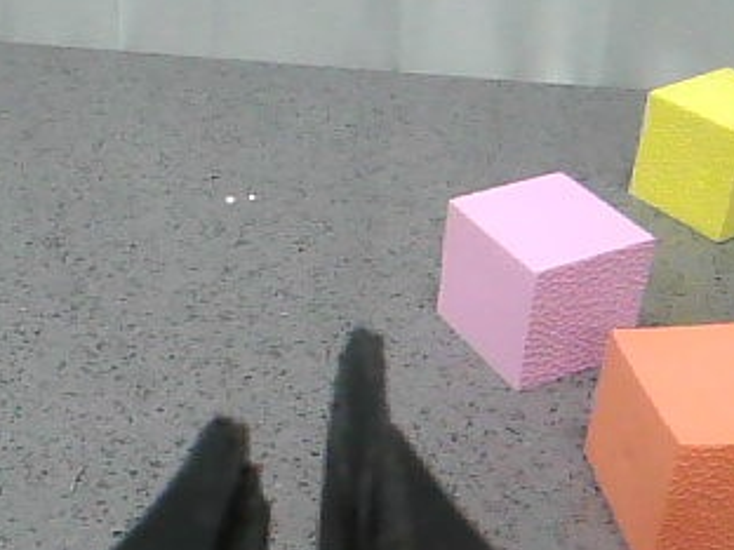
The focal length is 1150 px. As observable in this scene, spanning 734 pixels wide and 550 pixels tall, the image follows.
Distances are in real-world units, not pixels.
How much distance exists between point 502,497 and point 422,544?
13.52 inches

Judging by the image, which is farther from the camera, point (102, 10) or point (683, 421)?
point (102, 10)

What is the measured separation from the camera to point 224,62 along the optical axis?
0.747 meters

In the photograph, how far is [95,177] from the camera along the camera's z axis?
0.611 meters

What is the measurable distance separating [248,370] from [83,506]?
97 millimetres

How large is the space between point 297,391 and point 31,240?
0.172 meters

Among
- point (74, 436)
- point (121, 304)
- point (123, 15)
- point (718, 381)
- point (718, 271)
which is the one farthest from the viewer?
point (123, 15)

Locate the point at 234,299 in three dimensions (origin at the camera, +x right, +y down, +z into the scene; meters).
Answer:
(-0.061, 0.011, 0.523)

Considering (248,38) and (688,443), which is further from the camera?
(248,38)

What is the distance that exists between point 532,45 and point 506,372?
0.321m

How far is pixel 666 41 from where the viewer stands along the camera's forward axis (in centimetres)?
72.8

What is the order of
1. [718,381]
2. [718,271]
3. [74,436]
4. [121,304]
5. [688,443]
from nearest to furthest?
[688,443]
[718,381]
[74,436]
[121,304]
[718,271]

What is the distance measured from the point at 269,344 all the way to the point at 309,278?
55 mm

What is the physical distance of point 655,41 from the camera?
72.9 centimetres

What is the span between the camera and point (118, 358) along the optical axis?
18.98 inches

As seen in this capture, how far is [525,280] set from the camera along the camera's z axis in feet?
1.479

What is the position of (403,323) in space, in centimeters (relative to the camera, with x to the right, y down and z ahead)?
(1.6, 2.1, 51.5)

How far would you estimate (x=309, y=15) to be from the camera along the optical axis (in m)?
0.733

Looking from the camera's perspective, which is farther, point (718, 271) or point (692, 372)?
point (718, 271)

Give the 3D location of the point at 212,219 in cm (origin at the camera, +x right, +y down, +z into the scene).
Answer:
(-7.8, -2.8, 58.1)

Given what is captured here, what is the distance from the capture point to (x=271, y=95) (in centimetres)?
70.6

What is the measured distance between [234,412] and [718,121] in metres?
0.279

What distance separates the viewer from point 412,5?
0.727 metres
